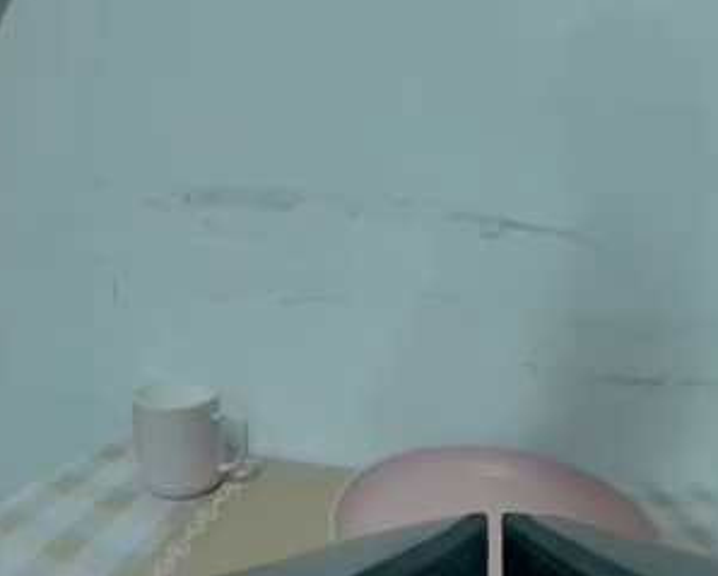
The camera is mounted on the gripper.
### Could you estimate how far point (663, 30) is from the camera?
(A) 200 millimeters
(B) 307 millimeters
B

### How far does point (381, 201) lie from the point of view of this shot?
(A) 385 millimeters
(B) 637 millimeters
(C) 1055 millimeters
A

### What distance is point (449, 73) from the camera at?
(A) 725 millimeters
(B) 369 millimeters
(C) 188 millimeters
B

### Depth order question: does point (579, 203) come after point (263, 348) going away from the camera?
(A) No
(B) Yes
A

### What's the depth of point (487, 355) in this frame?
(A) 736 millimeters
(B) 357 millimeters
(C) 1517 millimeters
B

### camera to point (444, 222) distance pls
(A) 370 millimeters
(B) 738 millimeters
A

